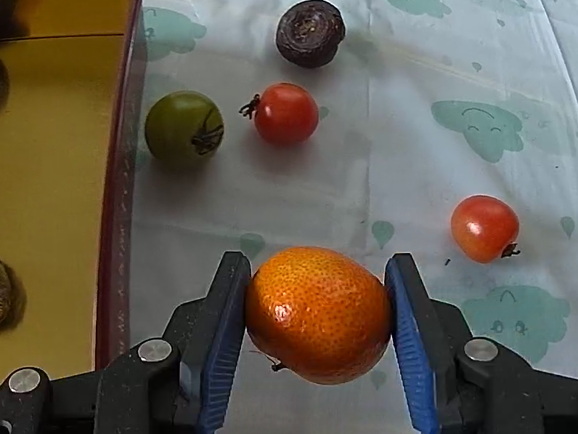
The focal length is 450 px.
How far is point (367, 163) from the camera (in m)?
0.233
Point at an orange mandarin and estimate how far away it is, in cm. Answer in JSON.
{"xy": [319, 316], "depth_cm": 9.4}
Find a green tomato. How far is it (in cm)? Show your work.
Location: (184, 132)
Opposite edges: (156, 160), (209, 98)
Apparent span = √((209 − 156)² + (160 − 98)²) = 82 px
Physical span ≈ 3.7 cm
Distance from the camera = focal length × physical span ÷ apparent span = 450 × 3.7 ÷ 82 = 20.3 cm
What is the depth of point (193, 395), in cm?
6.7
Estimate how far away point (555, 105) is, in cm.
29.4
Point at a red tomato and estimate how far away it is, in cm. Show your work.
Location: (286, 114)
Opposite edges: (264, 89), (306, 141)
Apparent span = √((306 − 264)² + (141 − 89)²) = 67 px
Physical span ≈ 3.3 cm
Distance from the camera = focal length × physical span ÷ apparent span = 450 × 3.3 ÷ 67 = 22.2 cm
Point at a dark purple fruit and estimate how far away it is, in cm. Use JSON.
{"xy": [311, 33], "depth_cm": 24.4}
